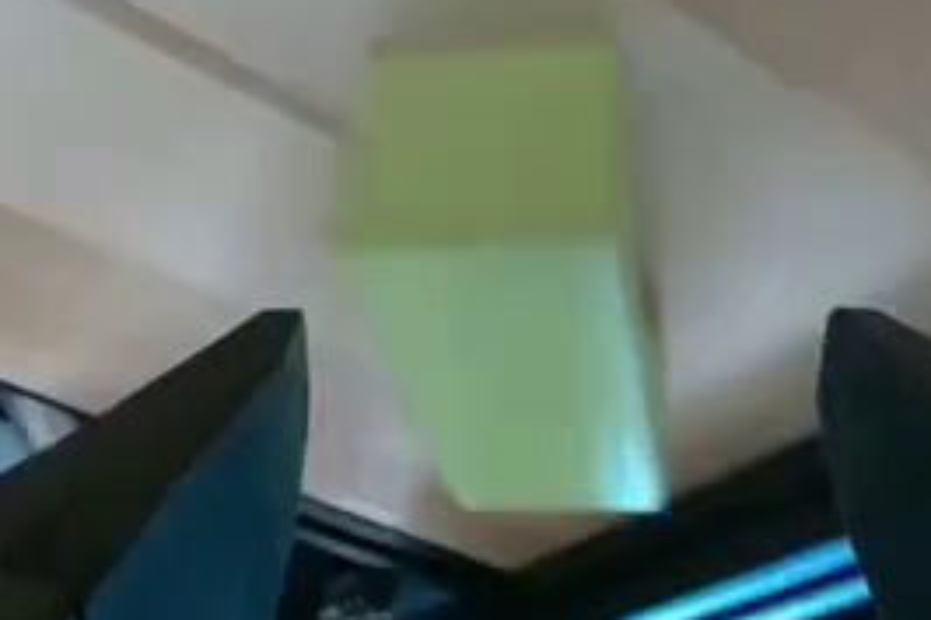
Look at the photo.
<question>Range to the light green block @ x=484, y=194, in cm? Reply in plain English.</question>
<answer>The distance between the lens and the light green block @ x=484, y=194 is 12.2 cm.</answer>
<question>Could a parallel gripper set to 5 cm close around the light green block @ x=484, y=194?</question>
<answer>yes</answer>
